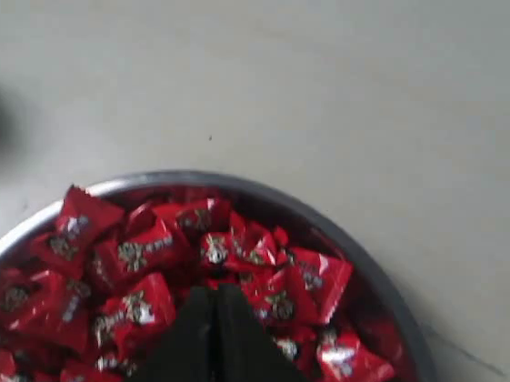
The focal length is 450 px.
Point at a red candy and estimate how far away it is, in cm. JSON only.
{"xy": [86, 216], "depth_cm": 22.8}
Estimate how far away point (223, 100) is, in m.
0.296
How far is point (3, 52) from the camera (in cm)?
33.7
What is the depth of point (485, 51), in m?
0.288
